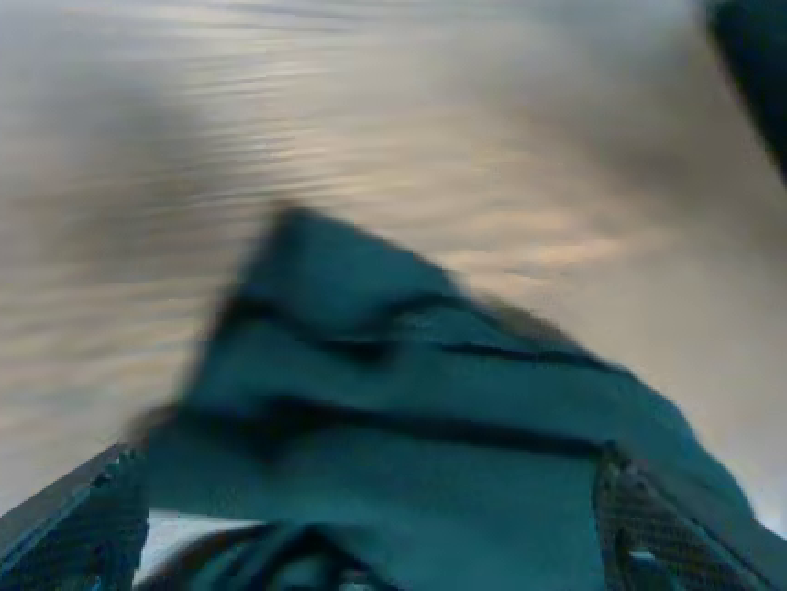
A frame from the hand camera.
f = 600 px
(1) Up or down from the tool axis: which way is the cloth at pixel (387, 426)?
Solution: Down.
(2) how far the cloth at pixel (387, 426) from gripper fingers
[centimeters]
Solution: 16.2 cm.
